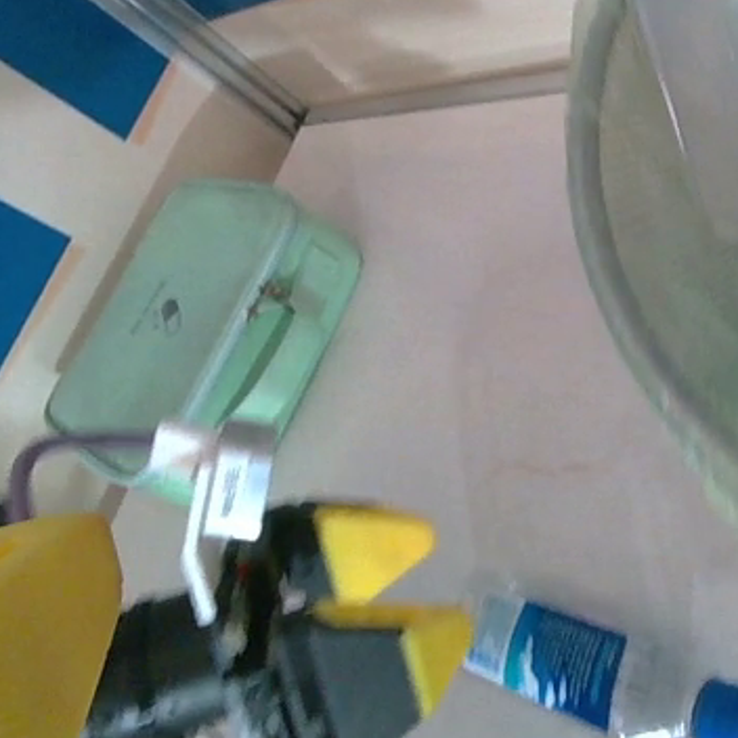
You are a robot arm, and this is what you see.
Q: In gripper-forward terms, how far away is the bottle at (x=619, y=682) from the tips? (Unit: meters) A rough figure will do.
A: About 0.17 m along the axis.
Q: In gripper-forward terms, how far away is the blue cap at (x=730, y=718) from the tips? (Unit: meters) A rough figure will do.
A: About 0.15 m along the axis.
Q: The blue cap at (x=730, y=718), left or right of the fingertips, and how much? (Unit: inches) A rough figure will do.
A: I'd say 4 in right.
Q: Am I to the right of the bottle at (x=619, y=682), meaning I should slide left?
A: Nope
